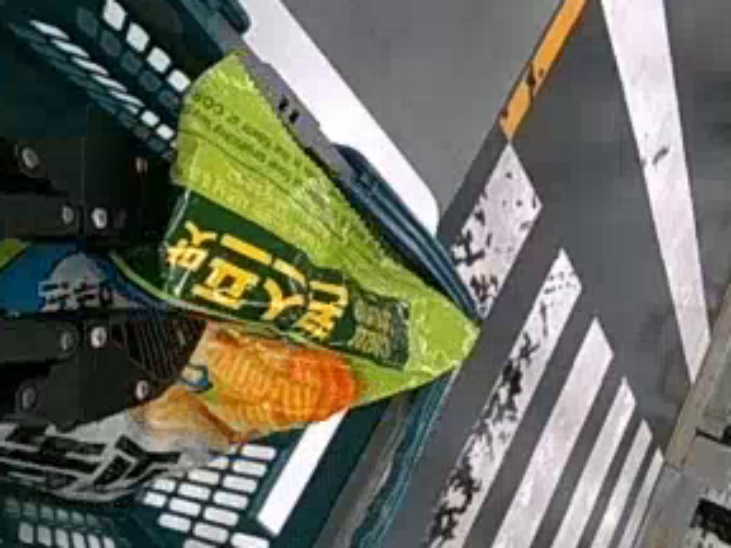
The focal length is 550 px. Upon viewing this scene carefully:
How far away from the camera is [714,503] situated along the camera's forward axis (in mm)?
7154

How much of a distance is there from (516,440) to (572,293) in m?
0.766

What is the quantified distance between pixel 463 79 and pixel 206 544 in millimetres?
1598

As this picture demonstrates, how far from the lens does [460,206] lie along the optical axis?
1.829 metres

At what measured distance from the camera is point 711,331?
5.563 m

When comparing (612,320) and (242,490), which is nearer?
(242,490)

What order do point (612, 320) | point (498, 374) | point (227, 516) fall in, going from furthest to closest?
point (612, 320)
point (498, 374)
point (227, 516)

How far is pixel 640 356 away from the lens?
3796mm

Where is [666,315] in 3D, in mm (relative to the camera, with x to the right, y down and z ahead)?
(2271, 317, 4072)

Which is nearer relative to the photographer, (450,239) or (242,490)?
(242,490)

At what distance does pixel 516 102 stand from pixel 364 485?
1.891m

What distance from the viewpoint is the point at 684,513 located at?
6.048m

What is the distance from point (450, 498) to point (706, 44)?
306.5 centimetres

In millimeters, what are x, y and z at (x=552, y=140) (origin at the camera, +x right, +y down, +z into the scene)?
(743, -531, 2167)

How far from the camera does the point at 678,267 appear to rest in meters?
3.976

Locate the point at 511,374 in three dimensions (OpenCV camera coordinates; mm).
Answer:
(641, 440, 2393)

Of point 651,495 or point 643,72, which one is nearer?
point 643,72

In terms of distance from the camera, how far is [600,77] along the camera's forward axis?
2348mm

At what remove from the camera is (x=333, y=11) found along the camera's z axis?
1246 mm

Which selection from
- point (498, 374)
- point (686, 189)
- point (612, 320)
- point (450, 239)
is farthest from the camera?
point (686, 189)

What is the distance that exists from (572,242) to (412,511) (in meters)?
1.394

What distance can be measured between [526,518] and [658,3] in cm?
268.9

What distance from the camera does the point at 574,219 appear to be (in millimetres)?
2499
